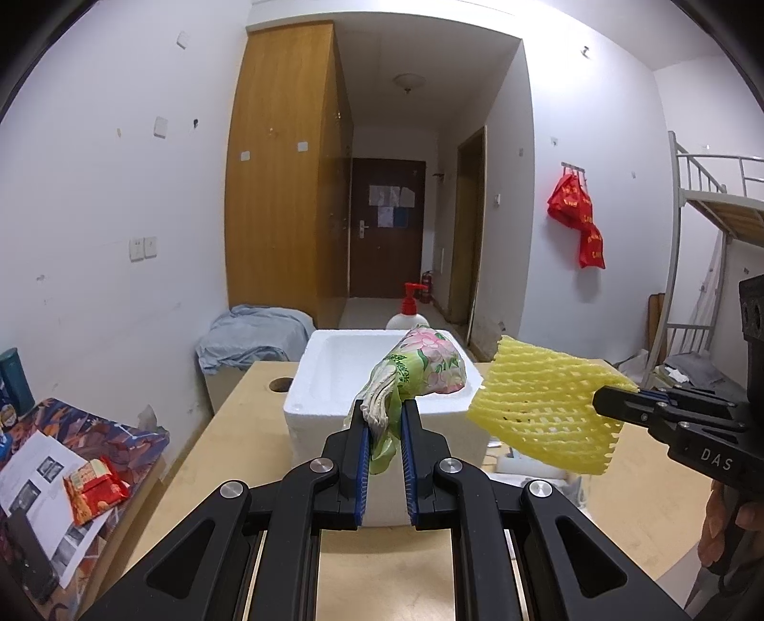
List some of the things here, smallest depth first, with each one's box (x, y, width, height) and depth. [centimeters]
1. white foam box: [284, 330, 205, 196]; 36.8 cm
2. red plastic bag: [548, 169, 57, 100]; 133.8 cm
3. blue-gray cloth: [196, 305, 119, 70]; 139.9 cm
4. wooden wardrobe: [225, 22, 128, 306]; 143.4 cm
5. printed white paper: [369, 185, 20, 22]; 383.1 cm
6. printed white paper: [387, 186, 14, 21]; 383.9 cm
7. printed white paper: [399, 187, 16, 21]; 385.5 cm
8. printed white paper: [377, 206, 17, 22]; 395.2 cm
9. fire extinguisher: [420, 271, 12, 33]; 412.9 cm

